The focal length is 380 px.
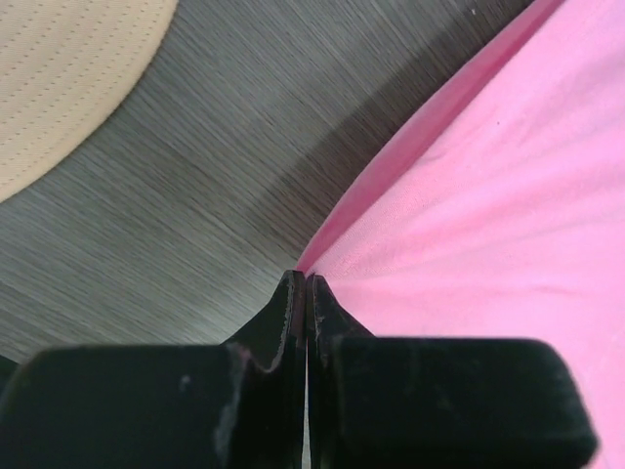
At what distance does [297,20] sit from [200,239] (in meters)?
0.13

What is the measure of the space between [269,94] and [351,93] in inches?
1.87

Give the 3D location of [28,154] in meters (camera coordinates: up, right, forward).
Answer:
(0.037, -0.129, 0.172)

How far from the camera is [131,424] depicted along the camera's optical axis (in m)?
0.03

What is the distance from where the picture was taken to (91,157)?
0.18 metres

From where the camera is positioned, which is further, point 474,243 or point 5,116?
point 474,243

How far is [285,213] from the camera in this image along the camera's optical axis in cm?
21.9

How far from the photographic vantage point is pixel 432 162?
0.21 m

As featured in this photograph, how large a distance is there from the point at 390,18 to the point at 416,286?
0.16 meters

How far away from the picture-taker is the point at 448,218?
0.23 m

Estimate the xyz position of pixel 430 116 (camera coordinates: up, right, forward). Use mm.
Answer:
(66, 64, 210)

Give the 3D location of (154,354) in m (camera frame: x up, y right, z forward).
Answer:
(-0.010, -0.014, 0.034)

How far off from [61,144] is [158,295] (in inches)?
3.43

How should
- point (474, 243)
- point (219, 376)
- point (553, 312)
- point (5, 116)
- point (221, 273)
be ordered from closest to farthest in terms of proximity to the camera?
point (219, 376)
point (5, 116)
point (221, 273)
point (474, 243)
point (553, 312)

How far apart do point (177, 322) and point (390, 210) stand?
0.437 ft

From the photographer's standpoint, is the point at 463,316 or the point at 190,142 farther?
the point at 463,316

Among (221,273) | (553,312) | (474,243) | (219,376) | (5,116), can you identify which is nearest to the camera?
(219,376)

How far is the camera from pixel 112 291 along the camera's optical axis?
198 mm

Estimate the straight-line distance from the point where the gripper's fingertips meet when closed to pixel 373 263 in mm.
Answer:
81

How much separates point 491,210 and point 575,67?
0.314 feet

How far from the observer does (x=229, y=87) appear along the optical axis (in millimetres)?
196

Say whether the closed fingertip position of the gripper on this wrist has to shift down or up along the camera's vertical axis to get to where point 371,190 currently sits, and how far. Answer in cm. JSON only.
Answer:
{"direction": "up", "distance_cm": 4.3}

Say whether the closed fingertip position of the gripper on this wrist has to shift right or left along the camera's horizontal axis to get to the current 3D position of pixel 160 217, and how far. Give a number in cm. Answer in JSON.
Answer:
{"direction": "left", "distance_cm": 7.6}

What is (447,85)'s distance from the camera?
216 millimetres

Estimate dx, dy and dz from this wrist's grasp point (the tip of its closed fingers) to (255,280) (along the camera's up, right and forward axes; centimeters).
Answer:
(-0.7, -3.0, 7.2)

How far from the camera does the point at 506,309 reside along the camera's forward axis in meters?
0.27
